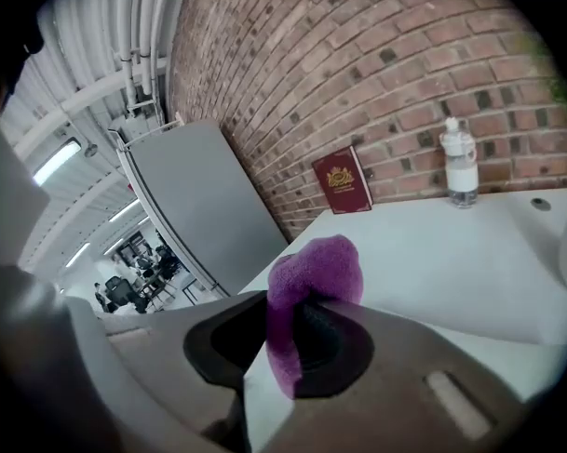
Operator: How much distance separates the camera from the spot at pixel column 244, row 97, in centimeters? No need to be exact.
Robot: 51 cm
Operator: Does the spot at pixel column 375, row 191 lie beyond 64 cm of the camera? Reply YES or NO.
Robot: NO
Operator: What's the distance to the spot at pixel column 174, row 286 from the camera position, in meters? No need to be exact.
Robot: 3.06 m
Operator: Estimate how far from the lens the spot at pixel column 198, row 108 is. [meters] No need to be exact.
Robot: 0.78 m
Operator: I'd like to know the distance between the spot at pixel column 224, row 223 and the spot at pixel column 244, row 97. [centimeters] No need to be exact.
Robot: 65 cm
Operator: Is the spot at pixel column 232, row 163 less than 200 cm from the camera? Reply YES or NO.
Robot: YES
